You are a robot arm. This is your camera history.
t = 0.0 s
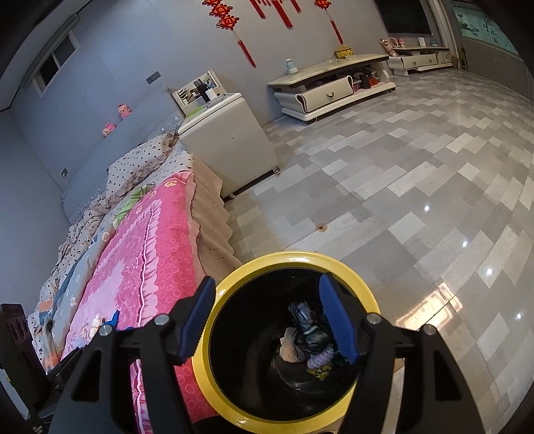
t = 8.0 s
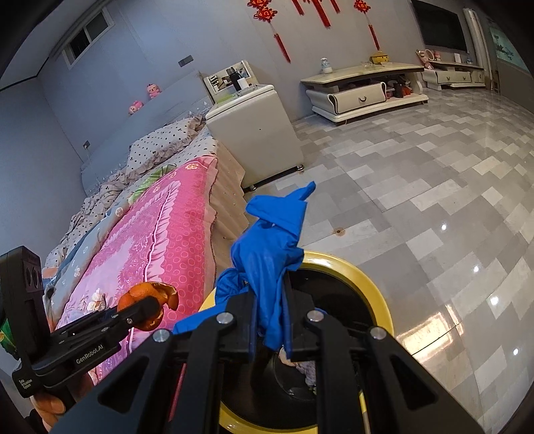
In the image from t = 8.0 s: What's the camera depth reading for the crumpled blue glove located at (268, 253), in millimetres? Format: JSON {"estimate_mm": 113}
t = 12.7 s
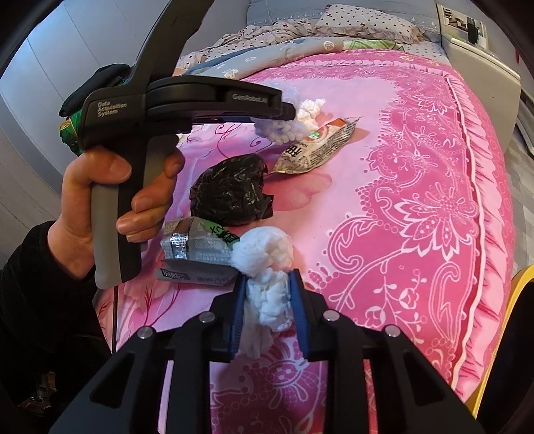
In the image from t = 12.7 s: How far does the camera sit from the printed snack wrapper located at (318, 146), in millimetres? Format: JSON {"estimate_mm": 181}
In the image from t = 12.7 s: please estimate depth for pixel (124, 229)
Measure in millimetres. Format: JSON {"estimate_mm": 113}
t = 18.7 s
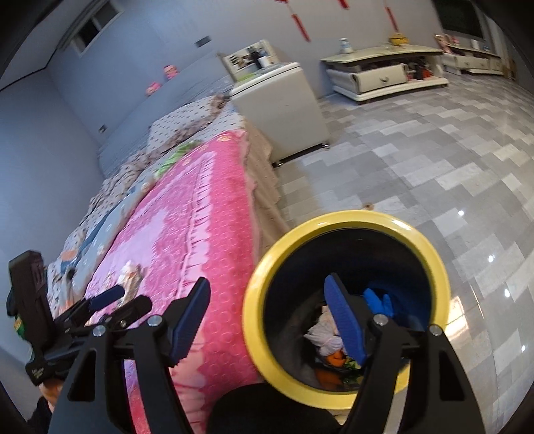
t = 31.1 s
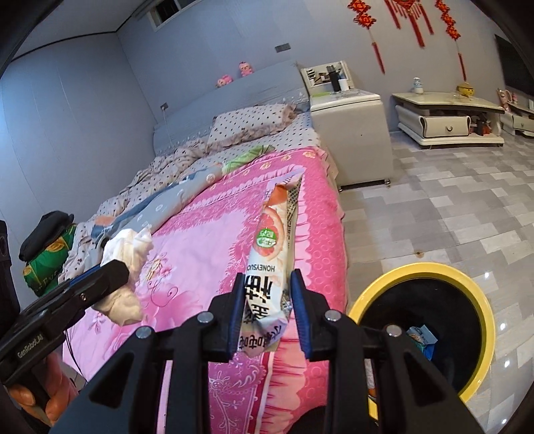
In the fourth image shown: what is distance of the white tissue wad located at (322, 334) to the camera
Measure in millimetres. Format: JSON {"estimate_mm": 367}
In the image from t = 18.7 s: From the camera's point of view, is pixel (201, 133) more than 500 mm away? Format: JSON {"estimate": true}
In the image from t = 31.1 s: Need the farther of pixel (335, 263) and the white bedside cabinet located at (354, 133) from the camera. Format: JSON {"estimate": "white bedside cabinet located at (354, 133)"}
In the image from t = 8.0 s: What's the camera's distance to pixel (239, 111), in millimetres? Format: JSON {"estimate_mm": 1034}
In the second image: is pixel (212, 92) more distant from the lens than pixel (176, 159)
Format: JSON {"estimate": true}
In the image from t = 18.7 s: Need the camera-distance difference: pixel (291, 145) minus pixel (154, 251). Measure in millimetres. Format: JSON {"estimate_mm": 833}
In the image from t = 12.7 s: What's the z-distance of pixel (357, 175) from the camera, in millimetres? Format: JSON {"estimate_mm": 168}
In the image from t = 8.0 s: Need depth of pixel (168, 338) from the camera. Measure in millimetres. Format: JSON {"estimate_mm": 64}
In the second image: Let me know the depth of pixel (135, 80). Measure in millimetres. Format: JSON {"estimate_mm": 1496}
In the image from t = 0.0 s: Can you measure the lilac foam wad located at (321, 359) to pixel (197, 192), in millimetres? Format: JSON {"estimate_mm": 733}
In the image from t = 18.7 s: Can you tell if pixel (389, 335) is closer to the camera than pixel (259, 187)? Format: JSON {"estimate": true}
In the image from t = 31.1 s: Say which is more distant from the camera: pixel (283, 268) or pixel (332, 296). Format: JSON {"estimate": "pixel (332, 296)"}
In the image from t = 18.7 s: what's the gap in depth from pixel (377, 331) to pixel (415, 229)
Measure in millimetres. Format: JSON {"estimate_mm": 158}
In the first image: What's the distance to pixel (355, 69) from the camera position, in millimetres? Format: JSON {"estimate_mm": 1519}
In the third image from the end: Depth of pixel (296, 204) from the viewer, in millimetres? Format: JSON {"estimate_mm": 170}
